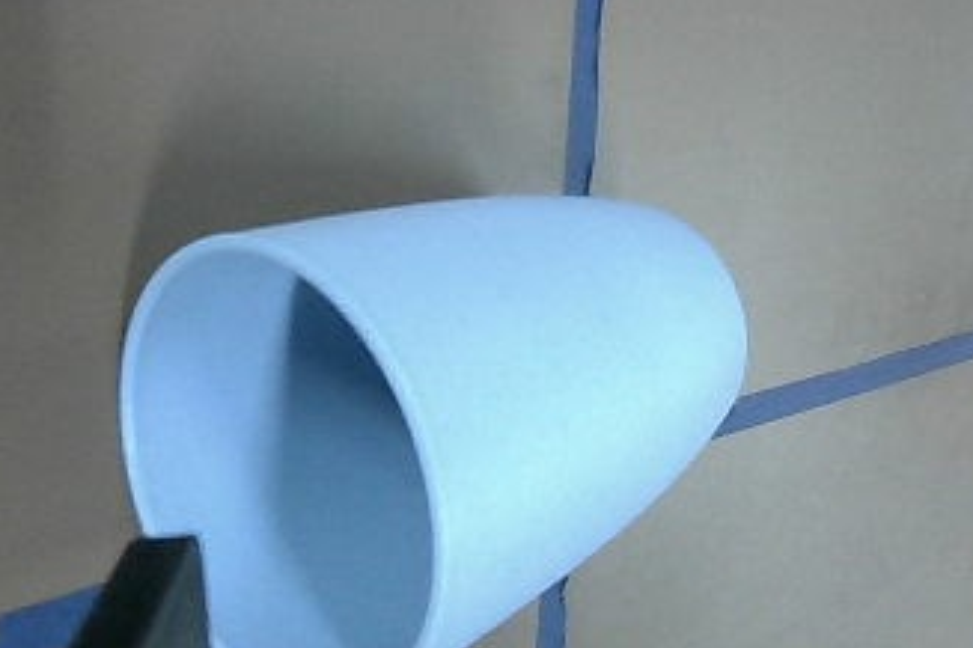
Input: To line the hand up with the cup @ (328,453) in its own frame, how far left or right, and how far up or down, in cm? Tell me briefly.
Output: Shift 5.0 centimeters left and 2.6 centimeters down.
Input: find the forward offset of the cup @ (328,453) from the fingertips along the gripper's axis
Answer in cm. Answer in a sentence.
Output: Along where the gripper points, the separation between its tips and the cup @ (328,453) is 9.7 centimeters.
